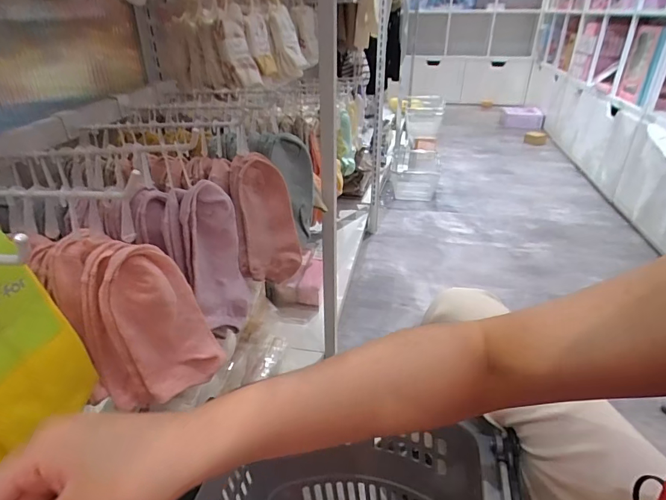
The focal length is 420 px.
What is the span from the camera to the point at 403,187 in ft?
7.064

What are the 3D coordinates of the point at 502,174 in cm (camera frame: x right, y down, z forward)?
(92.6, -41.3, 229.1)

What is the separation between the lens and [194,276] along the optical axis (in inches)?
16.22

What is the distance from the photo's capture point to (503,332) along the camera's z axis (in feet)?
0.972

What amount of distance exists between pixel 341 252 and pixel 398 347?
107.7 centimetres

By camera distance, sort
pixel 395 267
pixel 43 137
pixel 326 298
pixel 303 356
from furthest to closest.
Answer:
pixel 395 267, pixel 326 298, pixel 303 356, pixel 43 137

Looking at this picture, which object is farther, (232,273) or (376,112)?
(376,112)

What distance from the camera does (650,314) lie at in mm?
231

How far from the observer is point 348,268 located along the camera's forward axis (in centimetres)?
129.6

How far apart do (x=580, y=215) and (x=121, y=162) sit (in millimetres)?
1887

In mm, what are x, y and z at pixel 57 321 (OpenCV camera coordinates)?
(-193, 50, 295)

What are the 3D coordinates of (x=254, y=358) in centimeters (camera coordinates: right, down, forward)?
(-15.3, 21.1, 81.9)

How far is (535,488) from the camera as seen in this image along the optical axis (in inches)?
16.97

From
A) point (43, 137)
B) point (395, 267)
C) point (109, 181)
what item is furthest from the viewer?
point (395, 267)

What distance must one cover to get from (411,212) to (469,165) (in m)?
0.764

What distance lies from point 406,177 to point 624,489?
6.253 feet

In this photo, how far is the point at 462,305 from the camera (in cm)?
52.3

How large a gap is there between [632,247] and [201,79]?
1561mm

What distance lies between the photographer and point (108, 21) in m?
0.685

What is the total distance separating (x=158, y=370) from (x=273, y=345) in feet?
1.890

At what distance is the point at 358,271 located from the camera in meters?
1.498

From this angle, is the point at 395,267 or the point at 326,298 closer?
the point at 326,298

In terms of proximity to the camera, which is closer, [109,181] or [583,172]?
[109,181]
